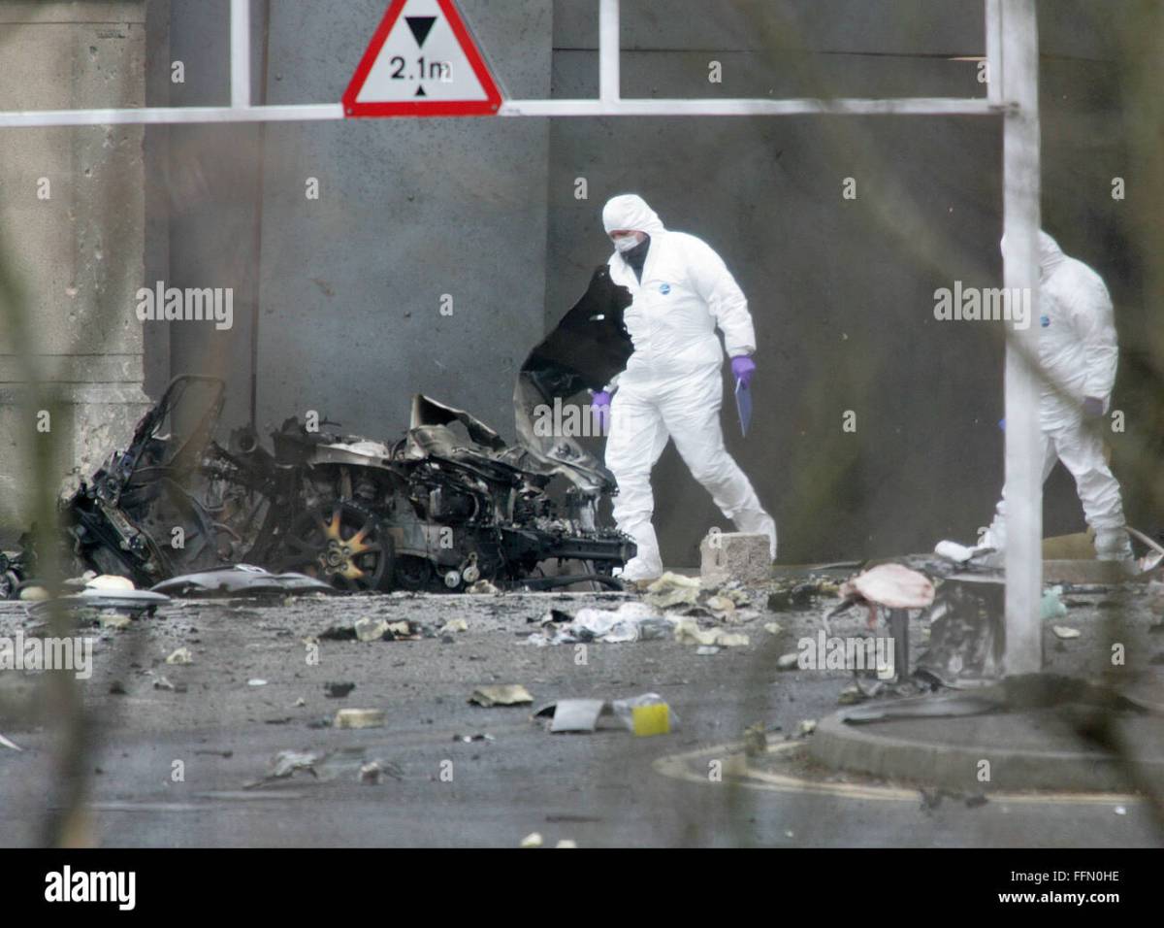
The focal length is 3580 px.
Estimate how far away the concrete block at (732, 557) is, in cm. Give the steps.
Edges: (700, 558), (772, 558)
True size ≈ 39.5 cm
Size in the image = 772 - 700 = 72 px
Depth = focal length · true size / size in the image = 3580 · 39.5 / 72 = 1964.0 cm
